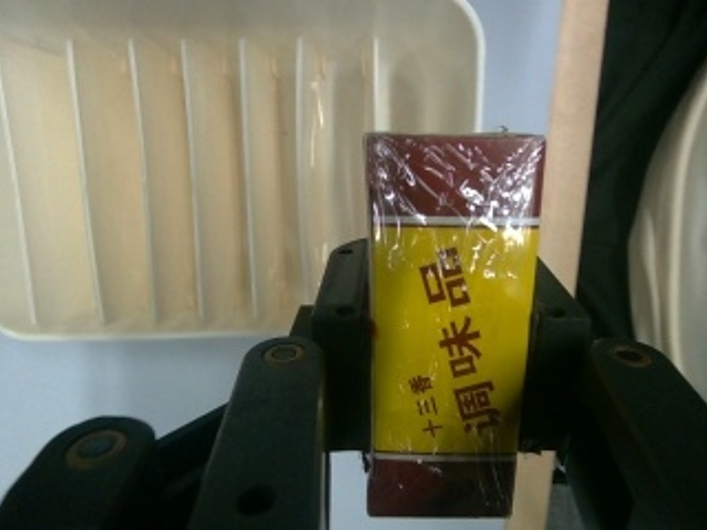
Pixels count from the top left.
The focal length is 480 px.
* **farther of pixel (308, 188) and the yellow-and-maroon wrapped box @ (454, 321):** pixel (308, 188)
* **pixel (20, 292) → the yellow-and-maroon wrapped box @ (454, 321) length:** 24.8 cm
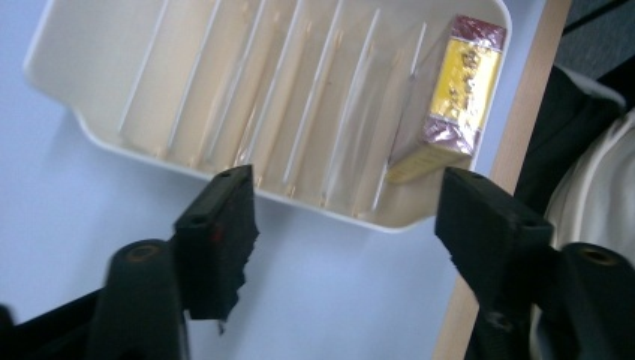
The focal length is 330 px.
* **farther of pixel (274, 332) and the box @ (453, 98):** pixel (274, 332)
* **the box @ (453, 98) → the tray @ (92, 45) length:** 20.3 cm
